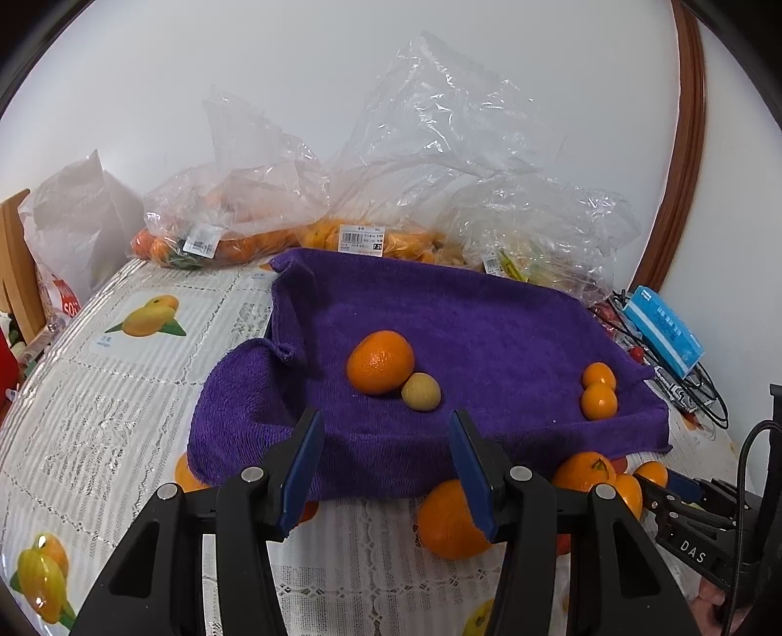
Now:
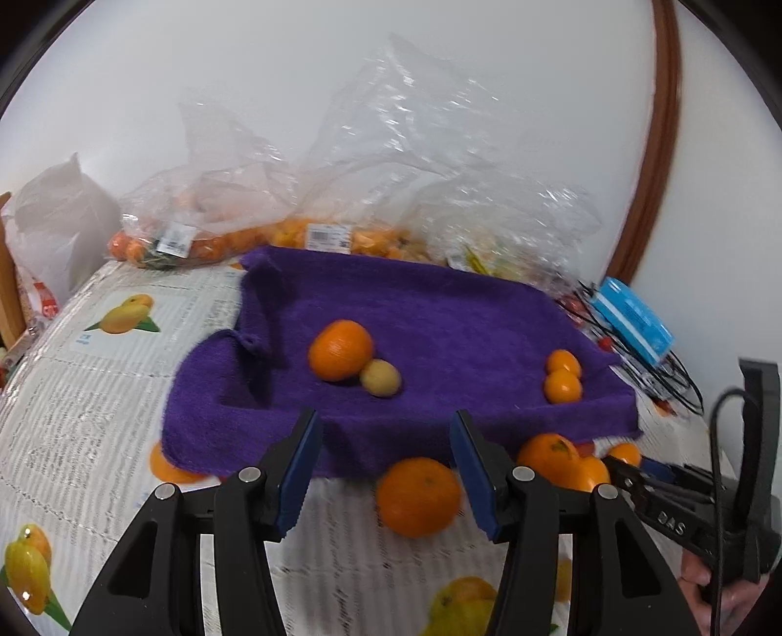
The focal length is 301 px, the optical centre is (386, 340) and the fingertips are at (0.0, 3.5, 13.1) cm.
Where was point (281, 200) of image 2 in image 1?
[313, 201]
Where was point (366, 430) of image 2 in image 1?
[405, 446]
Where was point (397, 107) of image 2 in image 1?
[437, 106]
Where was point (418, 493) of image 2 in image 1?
[456, 512]
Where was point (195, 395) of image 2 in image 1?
[225, 409]
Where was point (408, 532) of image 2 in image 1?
[446, 553]
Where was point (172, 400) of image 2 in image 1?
[199, 413]
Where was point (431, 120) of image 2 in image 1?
[473, 120]
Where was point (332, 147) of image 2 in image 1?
[368, 146]
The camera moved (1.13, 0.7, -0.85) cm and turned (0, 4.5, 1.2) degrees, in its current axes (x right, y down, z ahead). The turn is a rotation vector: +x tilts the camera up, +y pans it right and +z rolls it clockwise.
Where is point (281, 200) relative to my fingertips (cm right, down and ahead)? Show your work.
Match in image 1: (313, 201)
Lens distortion: too large to triangulate
Depth ≈ 24.2 cm
Right of the camera ≈ -9.6 cm
Down from the camera ≈ -12.7 cm
From the fingertips = (right, down, depth) − fingertips = (-9.6, -12.7, 24.2) − (0.0, 3.5, 13.1) = (-9.6, -16.2, 11.1) cm
Would the fingertips close on that exact spot? no
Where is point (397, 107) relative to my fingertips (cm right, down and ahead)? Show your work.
Match in image 1: (437, 106)
Lens distortion: too large to triangulate
Depth ≈ 18.3 cm
Right of the camera ≈ 0.9 cm
Down from the camera ≈ -18.1 cm
From the fingertips = (right, down, depth) − fingertips = (0.9, -18.1, 18.3) − (0.0, 3.5, 13.1) = (0.9, -21.6, 5.2) cm
Would the fingertips close on that exact spot? no
